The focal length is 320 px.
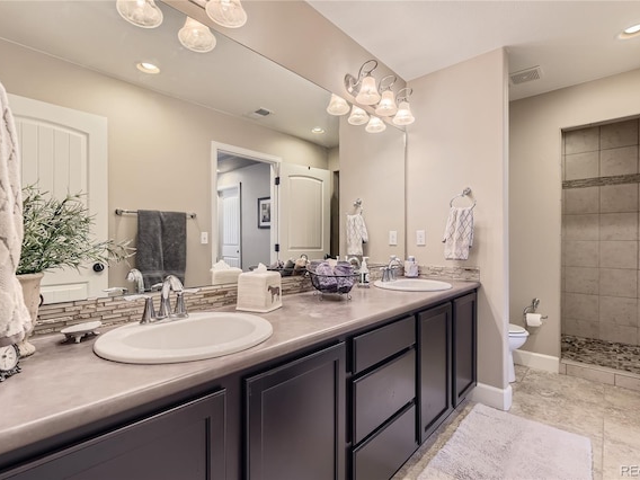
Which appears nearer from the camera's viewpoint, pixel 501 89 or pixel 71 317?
pixel 71 317

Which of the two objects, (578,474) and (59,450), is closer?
(59,450)

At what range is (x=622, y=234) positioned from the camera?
3143 mm

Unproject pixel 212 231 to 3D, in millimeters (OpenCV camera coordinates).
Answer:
(-482, -38, 1475)

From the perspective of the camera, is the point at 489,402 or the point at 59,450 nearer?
the point at 59,450

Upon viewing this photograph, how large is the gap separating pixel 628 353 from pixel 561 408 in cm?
147

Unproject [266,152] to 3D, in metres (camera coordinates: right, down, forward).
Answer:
(-0.28, -0.45, 1.69)

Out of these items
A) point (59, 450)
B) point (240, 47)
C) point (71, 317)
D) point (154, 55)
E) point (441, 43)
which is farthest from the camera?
point (441, 43)

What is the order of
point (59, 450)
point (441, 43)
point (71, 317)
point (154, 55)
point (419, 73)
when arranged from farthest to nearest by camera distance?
point (419, 73) → point (441, 43) → point (154, 55) → point (71, 317) → point (59, 450)

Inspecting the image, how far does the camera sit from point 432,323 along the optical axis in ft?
5.56

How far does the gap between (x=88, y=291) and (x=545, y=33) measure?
9.36 feet

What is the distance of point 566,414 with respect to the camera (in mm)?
2065

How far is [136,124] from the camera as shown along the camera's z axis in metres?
1.25

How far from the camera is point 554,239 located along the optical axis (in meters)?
2.74

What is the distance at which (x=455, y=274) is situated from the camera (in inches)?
92.7

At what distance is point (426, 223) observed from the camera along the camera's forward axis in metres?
2.50

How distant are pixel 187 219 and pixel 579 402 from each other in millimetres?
2809

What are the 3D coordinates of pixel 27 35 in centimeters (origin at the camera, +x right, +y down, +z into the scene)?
(-89, -62, 102)

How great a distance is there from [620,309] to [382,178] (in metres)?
2.88

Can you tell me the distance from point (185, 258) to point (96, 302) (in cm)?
35

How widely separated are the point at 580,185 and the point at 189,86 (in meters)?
3.88

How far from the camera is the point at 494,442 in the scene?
1.78 metres

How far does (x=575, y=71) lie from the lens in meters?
2.46
